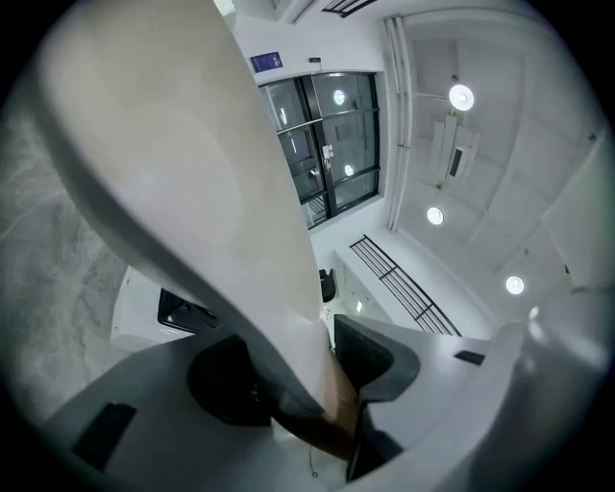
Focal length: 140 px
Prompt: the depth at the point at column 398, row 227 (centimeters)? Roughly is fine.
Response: About 496 centimeters.

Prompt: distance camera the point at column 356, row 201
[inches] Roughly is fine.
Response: 167 inches, roughly.

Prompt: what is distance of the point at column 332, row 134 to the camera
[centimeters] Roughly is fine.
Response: Close to 266 centimeters.

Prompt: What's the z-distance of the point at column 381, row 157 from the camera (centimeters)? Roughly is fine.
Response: Approximately 340 centimeters.

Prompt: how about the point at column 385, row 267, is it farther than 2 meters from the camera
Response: Yep

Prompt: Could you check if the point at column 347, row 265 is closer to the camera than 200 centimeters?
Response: Nope

